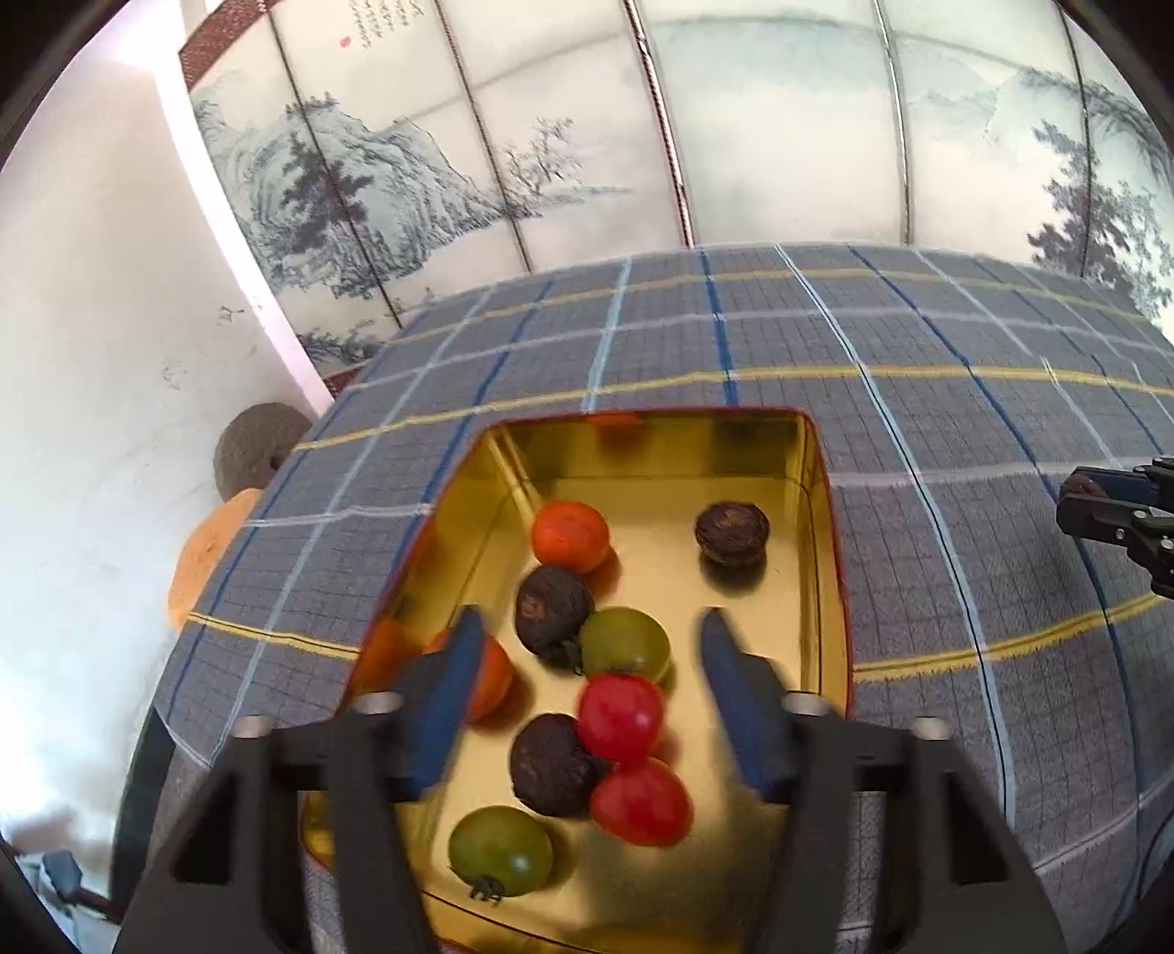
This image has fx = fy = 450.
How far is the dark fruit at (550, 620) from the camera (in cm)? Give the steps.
Real size ≈ 4.1 cm
Endpoints: (540, 658), (564, 568)
Size in the image = √((564 - 540)² + (658 - 568)²) = 93 px
Distance = focal length × real size / size in the image = 450 × 4.1 / 93 = 19.8 cm
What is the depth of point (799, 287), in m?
0.398
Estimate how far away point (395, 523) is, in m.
0.290
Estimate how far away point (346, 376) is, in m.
1.514
